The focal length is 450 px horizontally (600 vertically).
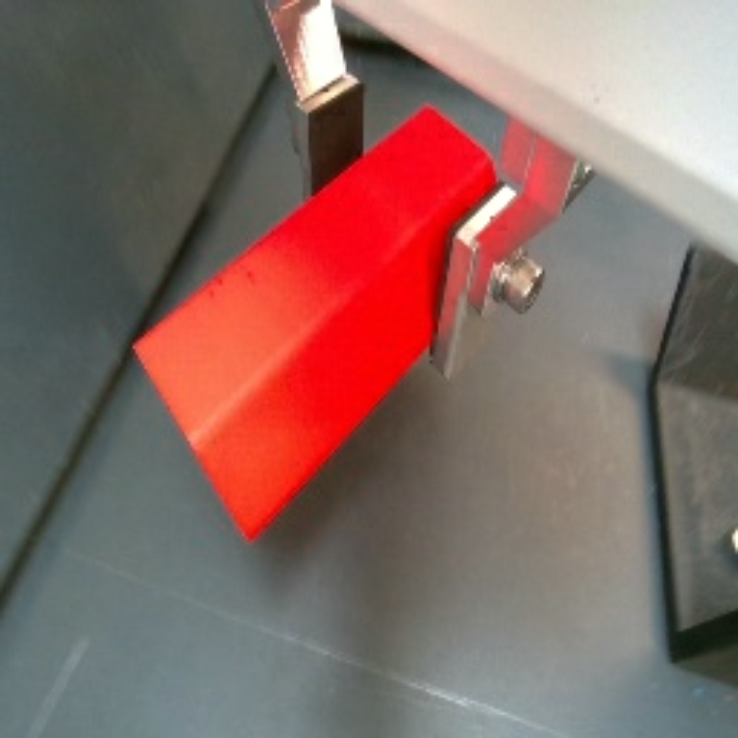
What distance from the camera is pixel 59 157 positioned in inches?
6.61

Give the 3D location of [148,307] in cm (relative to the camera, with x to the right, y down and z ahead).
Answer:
(-9.0, -2.1, 19.0)

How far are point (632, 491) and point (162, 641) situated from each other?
0.167m

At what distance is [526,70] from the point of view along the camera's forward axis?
0.066m

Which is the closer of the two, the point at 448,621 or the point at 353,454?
the point at 448,621

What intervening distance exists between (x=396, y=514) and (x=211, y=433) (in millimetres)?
80

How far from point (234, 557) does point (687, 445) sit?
6.52 inches

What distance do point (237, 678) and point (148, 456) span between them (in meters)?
0.069

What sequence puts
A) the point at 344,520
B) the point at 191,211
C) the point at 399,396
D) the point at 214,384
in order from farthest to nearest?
the point at 191,211, the point at 399,396, the point at 344,520, the point at 214,384

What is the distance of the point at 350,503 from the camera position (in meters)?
0.161

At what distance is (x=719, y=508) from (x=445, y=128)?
0.135 m

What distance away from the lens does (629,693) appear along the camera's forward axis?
5.40 inches

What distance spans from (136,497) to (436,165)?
5.26 inches

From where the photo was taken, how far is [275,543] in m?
0.155

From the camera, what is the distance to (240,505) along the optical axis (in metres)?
0.112

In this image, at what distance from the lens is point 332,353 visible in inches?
4.63

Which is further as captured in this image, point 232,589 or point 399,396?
point 399,396

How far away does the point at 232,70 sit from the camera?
0.236 m

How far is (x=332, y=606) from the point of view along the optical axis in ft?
0.482

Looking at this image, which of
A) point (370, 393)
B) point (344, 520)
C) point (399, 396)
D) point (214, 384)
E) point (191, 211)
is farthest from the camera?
point (191, 211)

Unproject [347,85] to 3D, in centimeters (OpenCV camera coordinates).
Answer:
(-0.4, -6.9, 14.3)

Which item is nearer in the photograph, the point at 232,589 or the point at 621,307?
the point at 232,589

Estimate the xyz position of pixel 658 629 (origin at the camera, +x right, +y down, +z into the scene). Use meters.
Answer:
(0.097, 0.063, 0.145)
